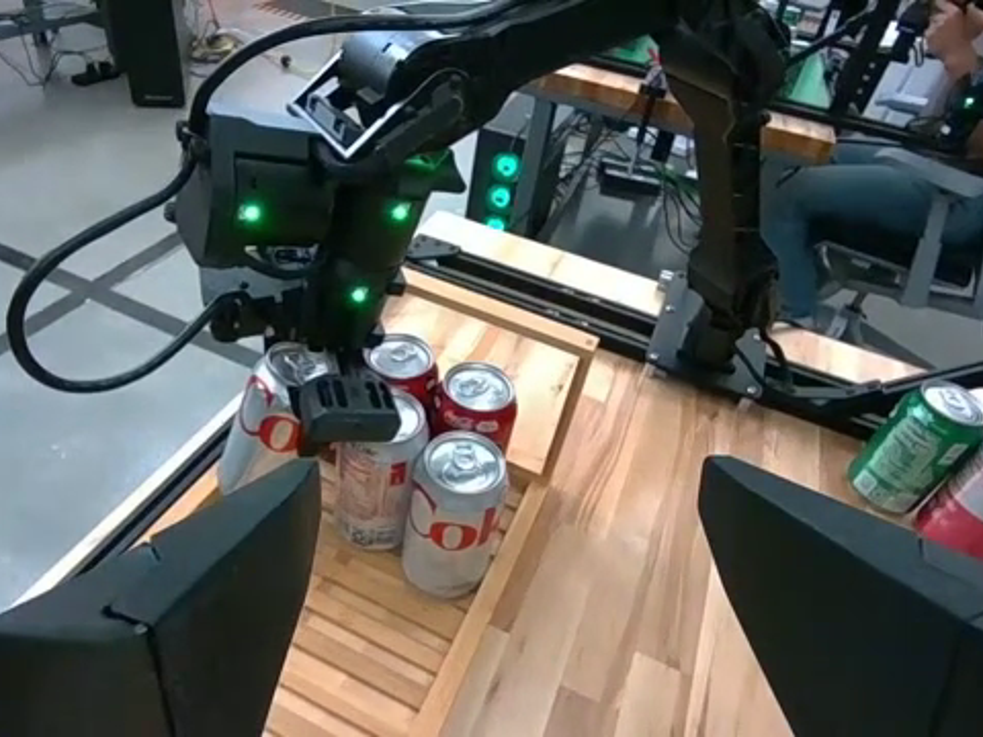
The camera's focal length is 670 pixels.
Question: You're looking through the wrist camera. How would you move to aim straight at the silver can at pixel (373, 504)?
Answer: Left by 7.2 centimetres, down by 20.2 centimetres.

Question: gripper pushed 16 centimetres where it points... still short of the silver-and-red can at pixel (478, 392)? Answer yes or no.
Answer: Yes.

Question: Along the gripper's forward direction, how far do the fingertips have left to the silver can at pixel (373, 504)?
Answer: 33.0 centimetres.

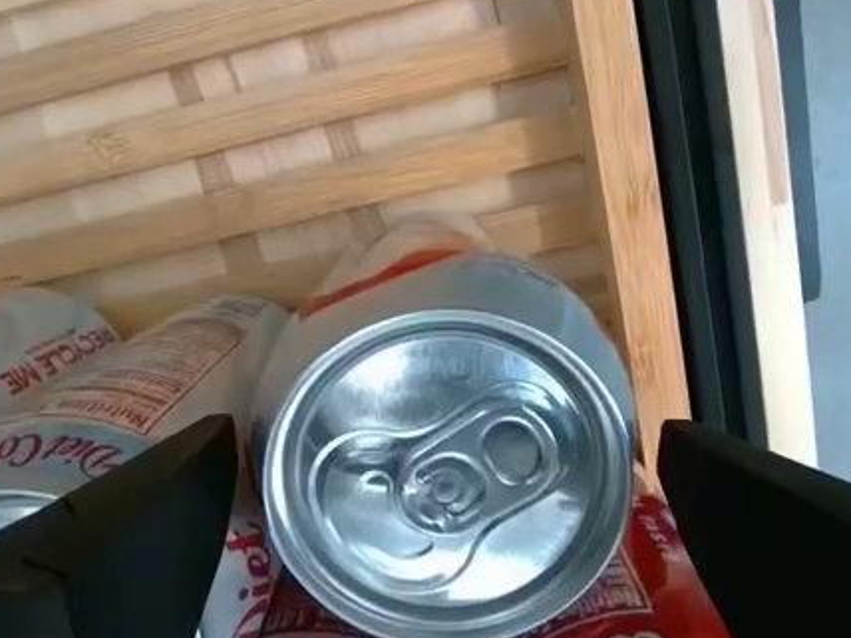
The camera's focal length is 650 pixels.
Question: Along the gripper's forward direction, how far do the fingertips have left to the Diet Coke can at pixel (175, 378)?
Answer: 2.6 centimetres.

